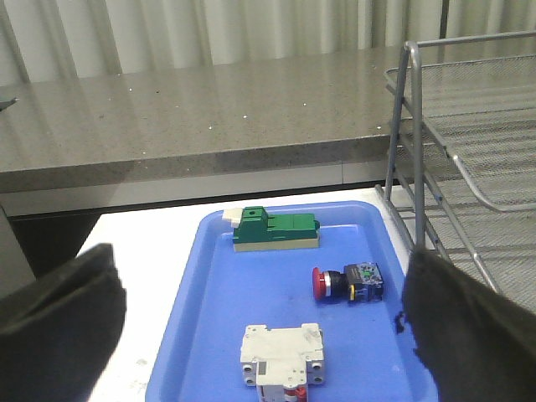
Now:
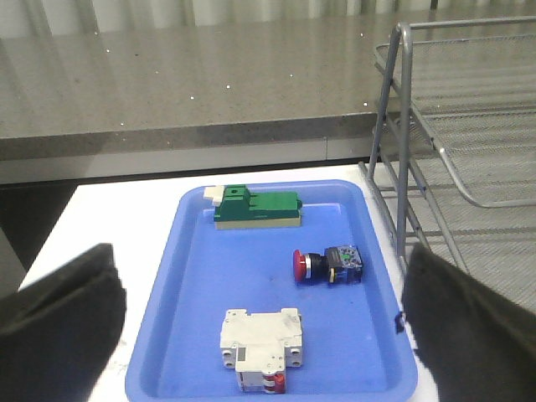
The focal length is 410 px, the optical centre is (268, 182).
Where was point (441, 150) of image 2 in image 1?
[455, 157]
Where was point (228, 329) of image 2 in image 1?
[248, 344]
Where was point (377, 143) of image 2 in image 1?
[392, 162]
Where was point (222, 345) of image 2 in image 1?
[242, 359]
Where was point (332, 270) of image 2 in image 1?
[352, 286]
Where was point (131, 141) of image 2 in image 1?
[152, 168]
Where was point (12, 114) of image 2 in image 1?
[41, 147]
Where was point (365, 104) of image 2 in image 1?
[379, 127]
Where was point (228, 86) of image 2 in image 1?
[244, 116]
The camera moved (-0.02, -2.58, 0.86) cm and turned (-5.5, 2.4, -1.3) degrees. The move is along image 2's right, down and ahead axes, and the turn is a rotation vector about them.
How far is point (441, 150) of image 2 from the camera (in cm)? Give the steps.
In image 1: (455, 157)
Lens distortion: small
Without the rotation = (455, 157) rotated by (5.5, -2.4, 1.3) degrees = (437, 122)
Disparity in y = 122 - 150 = -28 px
Pixels from centre = 122 - 182 = -60 px
Depth = (focal length × move down - pixels from centre × move ahead) / disparity = (410 × (-2.58) - (-60) × 0.86) / (-28) = (-1057.8 - (-51.6)) / (-28) = -1006.2 / (-28) = 35.9 cm
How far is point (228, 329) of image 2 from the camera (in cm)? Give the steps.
In image 1: (248, 344)
Lens distortion: small
Without the rotation = (248, 344) rotated by (5.5, -2.4, 1.3) degrees = (229, 300)
Disparity in y = 300 - 329 = -29 px
Pixels from centre = 300 - 182 = 118 px
Depth = (focal length × move down - pixels from centre × move ahead) / disparity = (410 × (-2.58) - 118 × 0.86) / (-29) = (-1057.8 - 101.48) / (-29) = -1159.28 / (-29) = 40.0 cm
